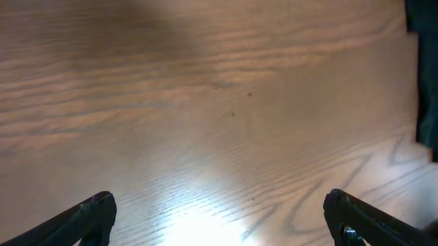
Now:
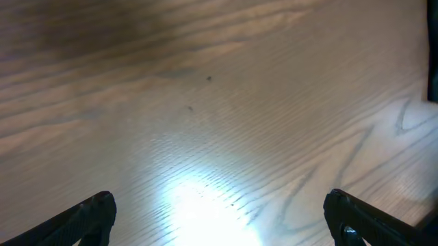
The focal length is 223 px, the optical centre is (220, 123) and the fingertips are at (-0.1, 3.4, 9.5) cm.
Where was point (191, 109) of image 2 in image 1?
[233, 115]
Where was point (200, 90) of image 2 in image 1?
[241, 101]
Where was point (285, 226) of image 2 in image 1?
[293, 227]
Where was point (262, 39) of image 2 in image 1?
[292, 72]
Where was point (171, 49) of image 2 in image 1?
[225, 67]
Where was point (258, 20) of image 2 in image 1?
[290, 57]
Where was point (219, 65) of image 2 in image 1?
[259, 85]
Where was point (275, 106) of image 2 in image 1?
[296, 124]
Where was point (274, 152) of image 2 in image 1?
[291, 161]
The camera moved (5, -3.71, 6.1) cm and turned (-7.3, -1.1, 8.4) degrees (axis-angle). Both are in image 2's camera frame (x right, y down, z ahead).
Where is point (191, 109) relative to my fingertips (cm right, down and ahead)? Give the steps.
Match in image 1: (233, 115)
Lens distortion: small
Without the rotation = (233, 115) rotated by (7.3, 1.1, -8.4) degrees = (234, 84)
Shift in x = 234 - 191 = 43 px
Pixels from centre = 234 - 220 = 14 px
Depth = (focal length * move right - pixels from centre * move ahead) / shift = (223 * 5 - 14 * 6.1) / 43 = (1115 - 85.4) / 43 = 1029.6 / 43 = 23.9 cm
Right of the camera = (x - centre x) * depth / focal length = (191 - 220) * 23.9 / 223 = -3.1 cm
Down from the camera = (y - centre y) * depth / focal length = (109 - 123) * 23.9 / 223 = -1.5 cm
From the fingertips = (right, down, depth) - fingertips = (-3.1, -1.5, 23.9) - (-0.1, 3.4, 9.5) = (-3.0, -4.9, 14.4) cm
Between the fingers? no
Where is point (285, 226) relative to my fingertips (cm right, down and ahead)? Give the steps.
Match in image 1: (293, 227)
Lens distortion: small
Without the rotation = (293, 227) rotated by (7.3, 1.1, -8.4) degrees = (306, 183)
Shift in y = 183 - 226 = -43 px
Pixels from centre = 183 - 123 = 60 px
Depth = (focal length * move down - pixels from centre * move ahead) / shift = (223 * (-3.71) - 60 * 6.1) / (-43) = (-827.33 - 366) / (-43) = -1193.33 / (-43) = 27.8 cm
Right of the camera: about 8.1 cm
Down from the camera: about 13.0 cm
From the fingertips = (right, down, depth) - fingertips = (8.1, 13.0, 27.8) - (-0.1, 3.4, 9.5) = (8.2, 9.6, 18.3) cm
Between the fingers? no
